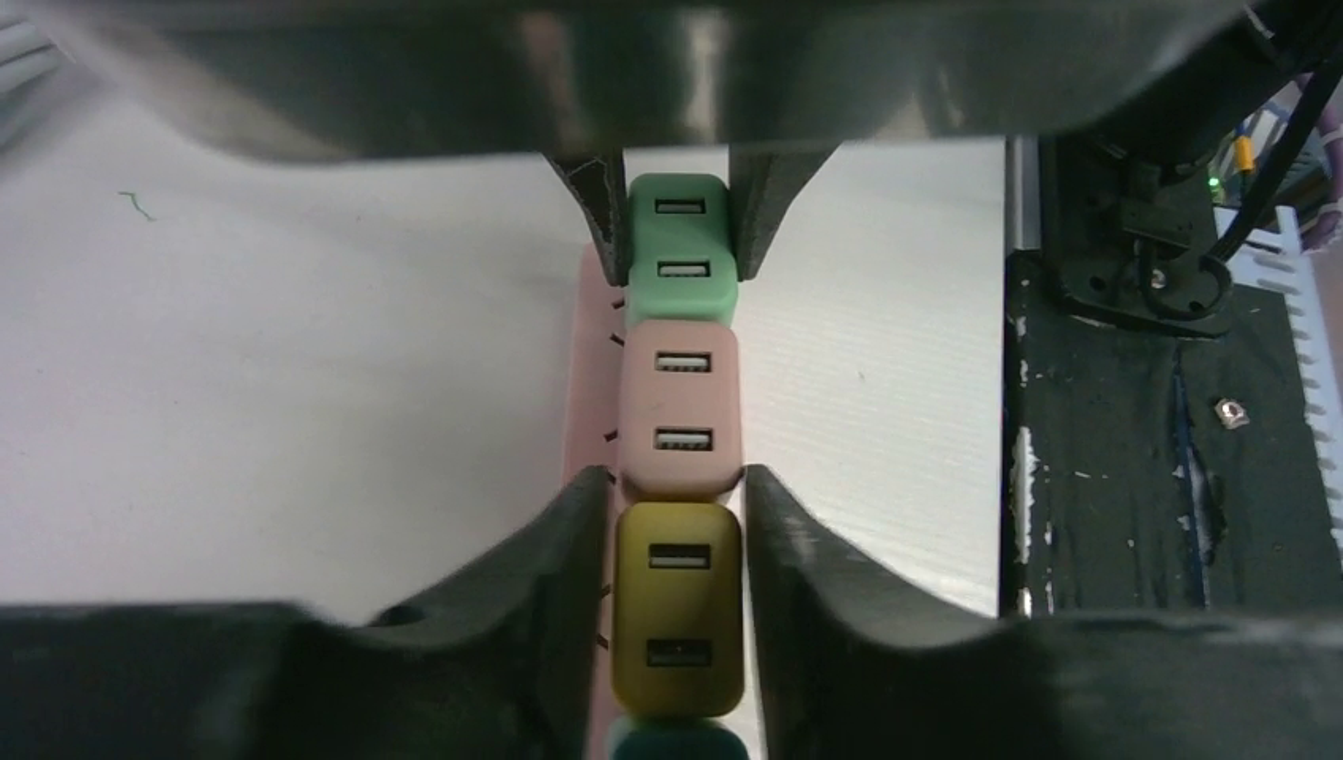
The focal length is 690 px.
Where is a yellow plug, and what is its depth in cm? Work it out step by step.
Pixel: (678, 672)
Edges: (674, 502), (678, 715)
Apparent size = sqrt((678 - 674)**2 + (715 - 502)**2) = 213 px
Real size ~ 3.5 cm
Depth = focal length * real size / apparent size = 690 * 3.5 / 213 = 11.3 cm
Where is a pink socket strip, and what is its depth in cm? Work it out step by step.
Pixel: (678, 455)
Edges: (620, 410), (738, 410)
Apparent size = 738 - 620 = 118 px
Real size ~ 2.3 cm
Depth = focal length * real size / apparent size = 690 * 2.3 / 118 = 13.4 cm
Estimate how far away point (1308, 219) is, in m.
0.29
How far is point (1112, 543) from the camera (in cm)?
22.5
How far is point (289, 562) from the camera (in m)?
0.19
